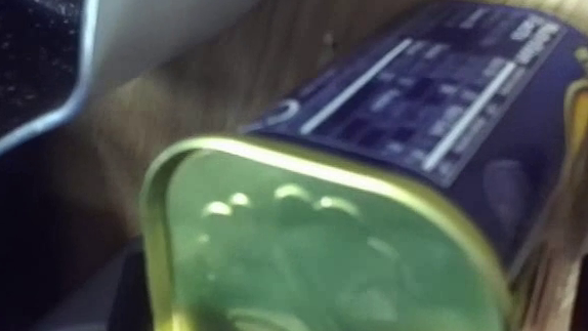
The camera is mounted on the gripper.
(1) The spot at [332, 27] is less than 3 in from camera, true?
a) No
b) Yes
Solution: a) No
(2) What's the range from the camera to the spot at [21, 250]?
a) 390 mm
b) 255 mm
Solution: b) 255 mm
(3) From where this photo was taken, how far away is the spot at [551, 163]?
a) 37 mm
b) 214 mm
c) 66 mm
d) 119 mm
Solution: d) 119 mm
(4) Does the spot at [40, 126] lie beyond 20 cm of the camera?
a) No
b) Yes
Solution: a) No
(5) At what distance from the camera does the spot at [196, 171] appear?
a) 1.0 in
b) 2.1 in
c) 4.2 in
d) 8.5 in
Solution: c) 4.2 in
